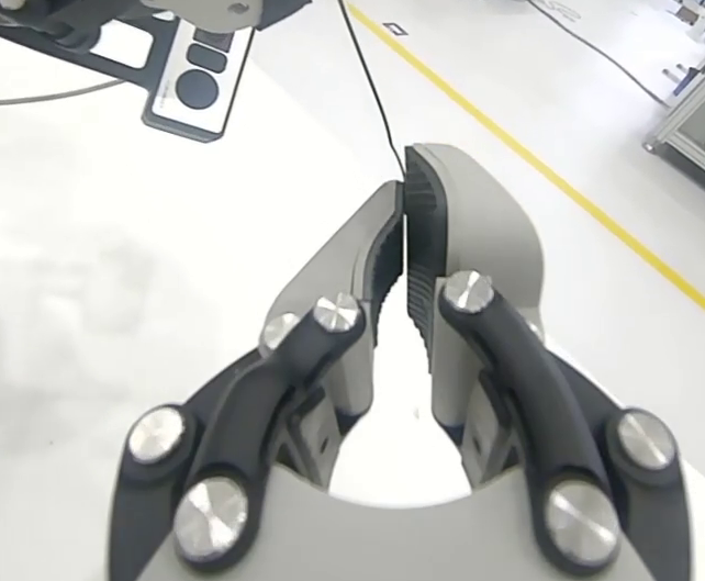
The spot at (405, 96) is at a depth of 2034 millimetres.
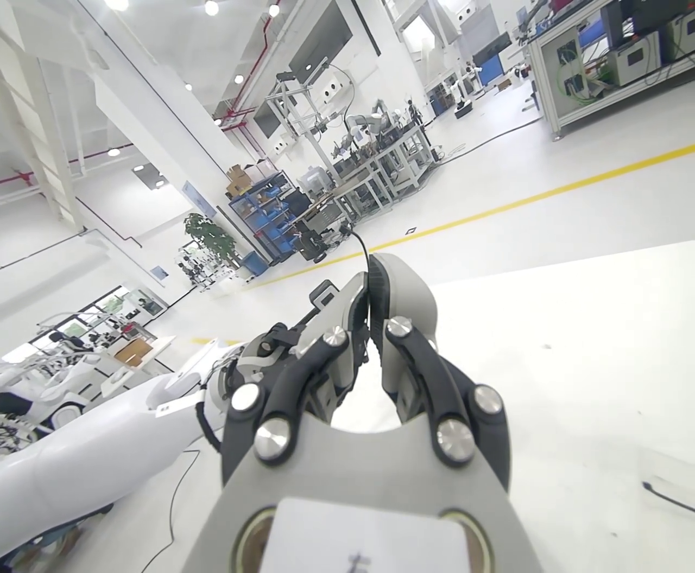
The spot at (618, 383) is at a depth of 268 millimetres.
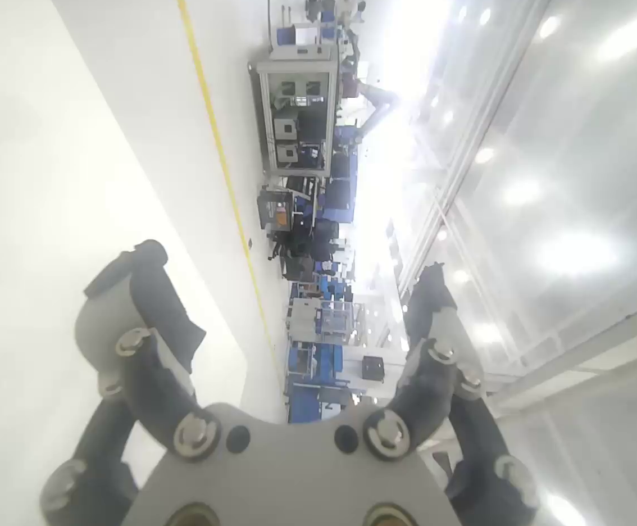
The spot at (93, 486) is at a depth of 57 millimetres.
